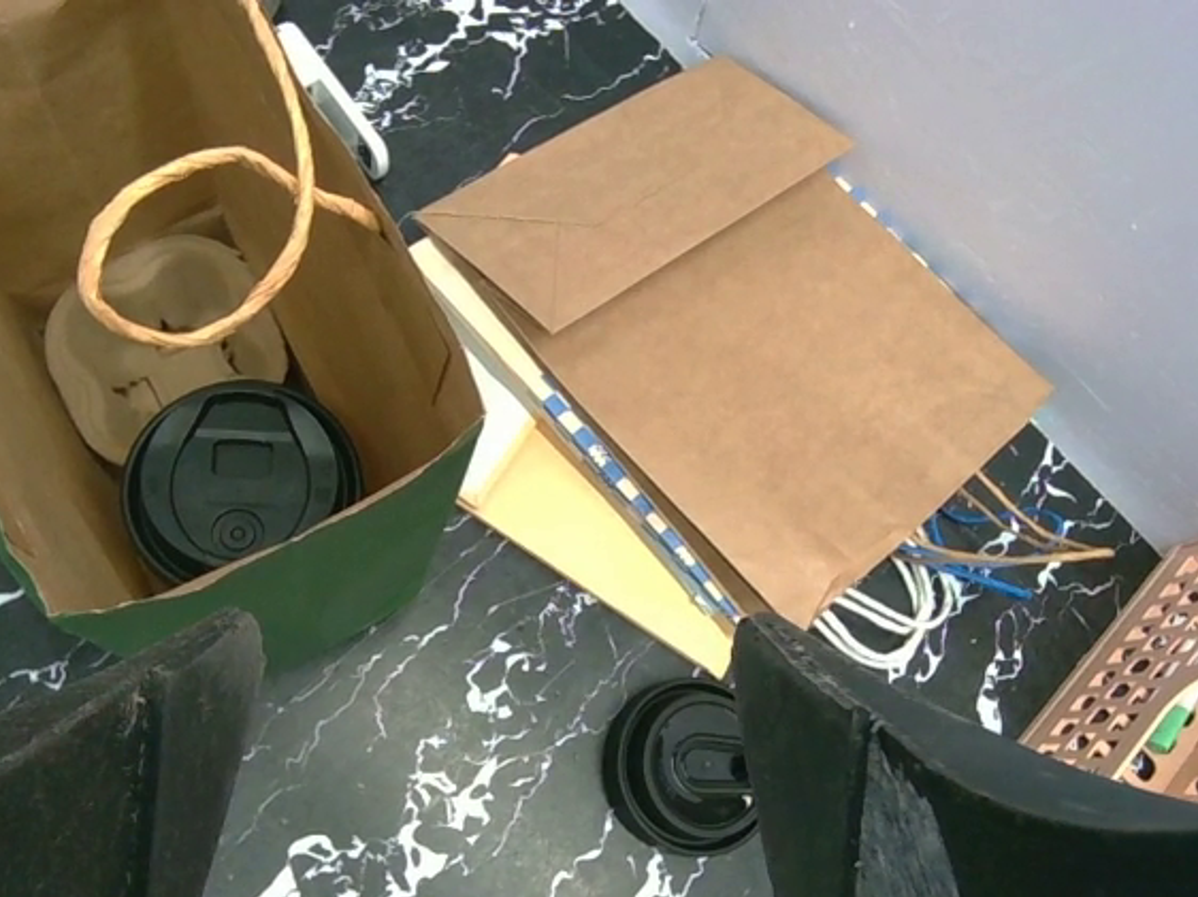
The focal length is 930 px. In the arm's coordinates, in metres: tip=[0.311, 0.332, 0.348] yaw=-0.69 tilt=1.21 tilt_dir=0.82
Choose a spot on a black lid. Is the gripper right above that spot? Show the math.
Black lid: at (246, 467)
Spot straight below the gripper: (396, 769)
Gap right in the picture ≈ -0.068 m
Gap up in the picture ≈ 0.102 m
Picture right, in the arm's axes = (cos(yaw), sin(yaw)) = (cos(-0.69), sin(-0.69)) = (0.771, -0.637)
Picture up, in the arm's axes = (-sin(yaw), cos(yaw)) = (0.637, 0.771)
Move = gap right * picture right + gap up * picture up = -0.068 * (0.771, -0.637) + 0.102 * (0.637, 0.771) = (0.013, 0.122) m
Goal = tip + move = (0.311, 0.332) + (0.013, 0.122) = (0.324, 0.454) m
Distance to move = sqrt(0.013^2 + 0.122^2) = 0.123 m
Lined up (within 0.02 m)? 0.123 >= 0.02, so no
